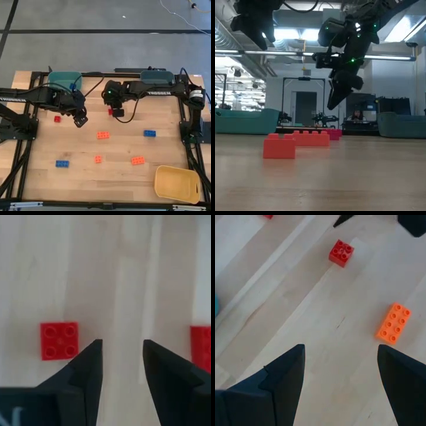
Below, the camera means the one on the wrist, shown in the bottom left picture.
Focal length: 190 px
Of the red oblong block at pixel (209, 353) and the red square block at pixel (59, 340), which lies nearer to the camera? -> red square block
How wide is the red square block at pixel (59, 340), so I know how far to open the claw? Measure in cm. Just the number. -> 3
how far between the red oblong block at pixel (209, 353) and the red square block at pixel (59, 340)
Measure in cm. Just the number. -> 15
